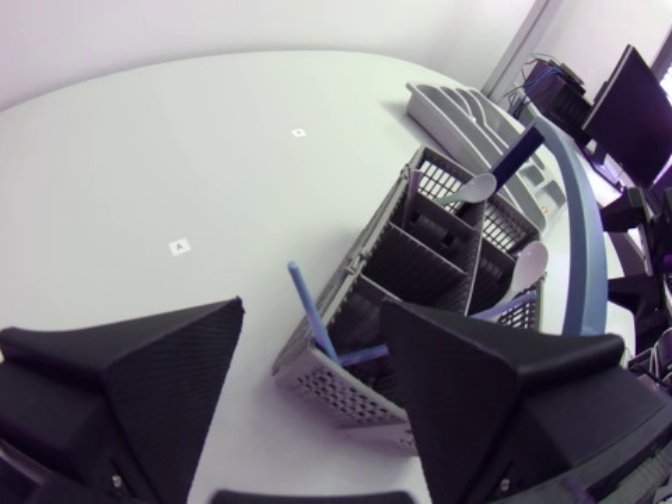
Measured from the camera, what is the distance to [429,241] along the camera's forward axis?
258 millimetres

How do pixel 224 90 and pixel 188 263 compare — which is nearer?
pixel 188 263

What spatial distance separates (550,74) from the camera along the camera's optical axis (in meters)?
0.972

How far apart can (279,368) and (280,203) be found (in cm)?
17.8

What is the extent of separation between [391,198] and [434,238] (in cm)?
5.9

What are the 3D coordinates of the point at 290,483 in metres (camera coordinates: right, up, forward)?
(-0.030, -0.178, 0.194)

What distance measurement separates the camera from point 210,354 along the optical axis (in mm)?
78

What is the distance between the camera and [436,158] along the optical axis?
27.3 centimetres

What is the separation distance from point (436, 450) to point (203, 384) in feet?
0.205

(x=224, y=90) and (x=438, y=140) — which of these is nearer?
(x=224, y=90)

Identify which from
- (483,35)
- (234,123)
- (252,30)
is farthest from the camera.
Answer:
(483,35)

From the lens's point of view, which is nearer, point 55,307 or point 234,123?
point 55,307

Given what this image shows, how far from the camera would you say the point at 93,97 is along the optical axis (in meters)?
0.322

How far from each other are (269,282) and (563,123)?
1.480 meters

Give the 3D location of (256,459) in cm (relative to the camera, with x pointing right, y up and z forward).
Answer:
(-5.5, -15.8, 19.7)

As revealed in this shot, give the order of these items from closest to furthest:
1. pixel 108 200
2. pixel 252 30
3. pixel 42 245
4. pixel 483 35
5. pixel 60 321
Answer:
1. pixel 60 321
2. pixel 42 245
3. pixel 108 200
4. pixel 252 30
5. pixel 483 35

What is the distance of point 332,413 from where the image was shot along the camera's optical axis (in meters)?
0.216

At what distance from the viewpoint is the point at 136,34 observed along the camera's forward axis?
34.8 cm

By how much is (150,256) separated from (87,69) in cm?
39.0

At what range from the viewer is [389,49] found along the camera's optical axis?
751 millimetres

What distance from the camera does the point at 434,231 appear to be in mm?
252

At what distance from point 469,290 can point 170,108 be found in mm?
414

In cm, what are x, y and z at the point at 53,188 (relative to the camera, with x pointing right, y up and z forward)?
(-30.5, 6.3, 23.8)
